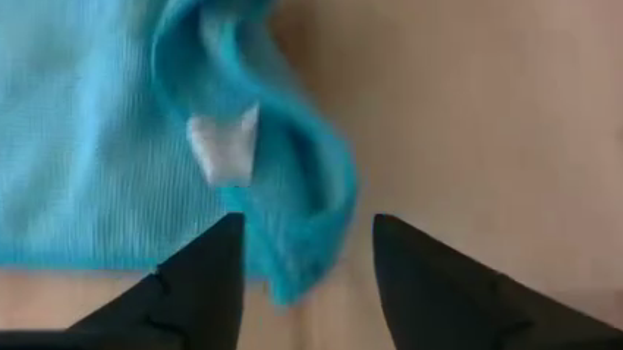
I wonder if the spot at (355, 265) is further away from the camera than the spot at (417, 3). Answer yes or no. No.
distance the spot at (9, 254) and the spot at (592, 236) About 18.0 cm.
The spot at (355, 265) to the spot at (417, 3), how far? About 10.0 cm.
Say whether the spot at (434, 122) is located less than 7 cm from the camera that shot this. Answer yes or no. No.
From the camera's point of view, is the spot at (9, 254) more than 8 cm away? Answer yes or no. Yes.
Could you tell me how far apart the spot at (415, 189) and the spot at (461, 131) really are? About 2.5 cm.
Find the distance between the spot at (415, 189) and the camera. About 15.1 cm.
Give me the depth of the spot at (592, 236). About 14.3 cm.
